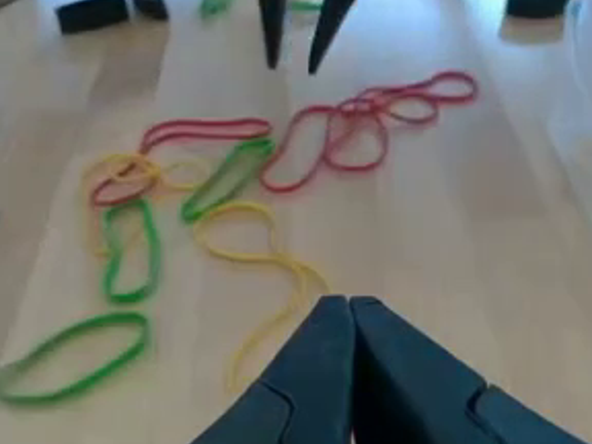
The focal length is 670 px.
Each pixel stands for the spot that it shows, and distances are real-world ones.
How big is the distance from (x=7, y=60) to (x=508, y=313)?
407 mm

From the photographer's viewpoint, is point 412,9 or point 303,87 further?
point 412,9

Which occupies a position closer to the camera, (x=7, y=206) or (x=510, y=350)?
(x=510, y=350)

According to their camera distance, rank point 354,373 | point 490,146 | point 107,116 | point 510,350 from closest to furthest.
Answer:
point 354,373
point 510,350
point 490,146
point 107,116

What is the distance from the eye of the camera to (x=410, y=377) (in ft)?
0.251

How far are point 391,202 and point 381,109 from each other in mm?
87

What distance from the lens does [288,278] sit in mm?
340

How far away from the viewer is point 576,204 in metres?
0.373

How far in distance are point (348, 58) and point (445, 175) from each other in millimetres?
140

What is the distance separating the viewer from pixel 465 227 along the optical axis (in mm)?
363

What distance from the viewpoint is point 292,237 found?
360mm

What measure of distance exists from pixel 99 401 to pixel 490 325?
0.598 feet

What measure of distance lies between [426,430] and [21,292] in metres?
0.314

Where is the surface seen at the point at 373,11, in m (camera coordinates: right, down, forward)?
(0.061, -0.169, 0.534)

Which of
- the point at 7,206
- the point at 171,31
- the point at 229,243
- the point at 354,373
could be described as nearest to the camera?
the point at 354,373

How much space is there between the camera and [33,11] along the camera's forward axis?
0.555 m

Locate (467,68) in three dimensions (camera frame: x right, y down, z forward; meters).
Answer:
(0.120, -0.108, 0.471)

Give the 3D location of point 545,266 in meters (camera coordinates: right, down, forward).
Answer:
(0.126, 0.022, 0.342)

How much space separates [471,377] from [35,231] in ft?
1.103

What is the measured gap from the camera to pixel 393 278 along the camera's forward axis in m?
0.339

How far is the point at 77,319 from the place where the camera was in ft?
1.066

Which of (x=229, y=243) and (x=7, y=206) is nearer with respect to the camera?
(x=229, y=243)

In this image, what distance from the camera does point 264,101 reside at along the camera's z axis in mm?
450
